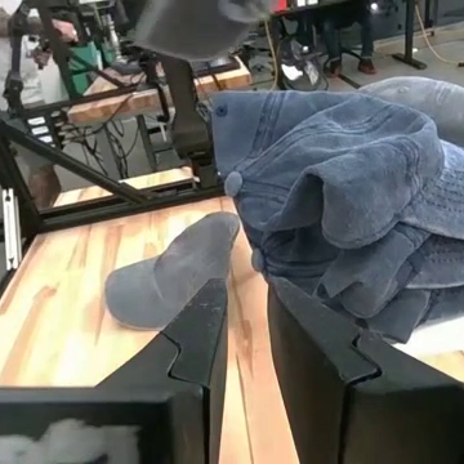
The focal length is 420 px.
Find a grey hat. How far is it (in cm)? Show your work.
Location: (154, 285)
Endpoints: (112, 315), (233, 242)
Size in pixels = √((233 − 112)² + (315 − 242)²) = 141 px
Physical size ≈ 19.1 cm
Depth = focal length × physical size ÷ size in pixels = 420 × 19.1 ÷ 141 = 56.9 cm
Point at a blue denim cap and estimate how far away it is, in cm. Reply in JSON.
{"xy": [344, 165], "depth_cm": 19.7}
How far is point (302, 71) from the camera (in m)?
4.06
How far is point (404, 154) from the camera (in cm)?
21.1
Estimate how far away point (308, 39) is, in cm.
424.3
